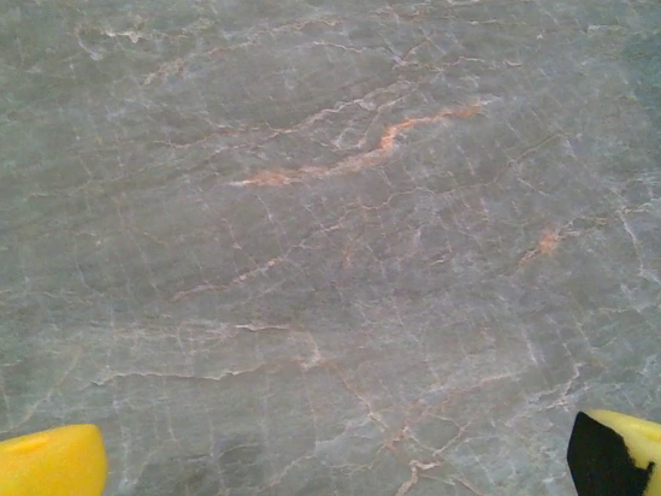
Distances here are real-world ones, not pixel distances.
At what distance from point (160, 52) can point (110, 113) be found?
0.05 metres

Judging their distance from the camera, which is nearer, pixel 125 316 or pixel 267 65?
pixel 125 316

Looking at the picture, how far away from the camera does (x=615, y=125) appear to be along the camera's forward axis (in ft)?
1.09

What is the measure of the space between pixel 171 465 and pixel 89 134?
172 millimetres

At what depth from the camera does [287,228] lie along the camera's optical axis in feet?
0.82

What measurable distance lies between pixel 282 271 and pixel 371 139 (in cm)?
10.2

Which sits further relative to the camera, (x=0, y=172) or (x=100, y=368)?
(x=0, y=172)

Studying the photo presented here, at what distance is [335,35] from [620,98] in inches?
8.39

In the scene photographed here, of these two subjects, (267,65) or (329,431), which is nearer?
(329,431)

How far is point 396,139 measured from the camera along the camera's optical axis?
0.947ft

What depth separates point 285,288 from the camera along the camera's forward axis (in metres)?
0.23

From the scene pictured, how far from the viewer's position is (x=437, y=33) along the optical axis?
336mm

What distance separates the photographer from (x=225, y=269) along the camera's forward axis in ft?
0.77

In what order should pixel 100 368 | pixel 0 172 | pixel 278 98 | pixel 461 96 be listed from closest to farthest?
pixel 100 368 → pixel 0 172 → pixel 278 98 → pixel 461 96

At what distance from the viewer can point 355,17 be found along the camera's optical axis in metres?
0.33

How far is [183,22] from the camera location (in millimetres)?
294

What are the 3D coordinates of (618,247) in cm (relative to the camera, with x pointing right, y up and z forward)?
(17.6, 0.0, 28.8)

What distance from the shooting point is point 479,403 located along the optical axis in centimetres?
23.0

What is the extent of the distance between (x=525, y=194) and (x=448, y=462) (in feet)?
0.54

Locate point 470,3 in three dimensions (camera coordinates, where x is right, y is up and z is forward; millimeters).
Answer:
(104, 183, 357)

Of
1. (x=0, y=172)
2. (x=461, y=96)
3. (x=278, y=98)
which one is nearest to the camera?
(x=0, y=172)

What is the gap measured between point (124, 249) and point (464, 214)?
0.604 feet

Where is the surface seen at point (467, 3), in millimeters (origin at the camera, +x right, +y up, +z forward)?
(102, 183, 357)
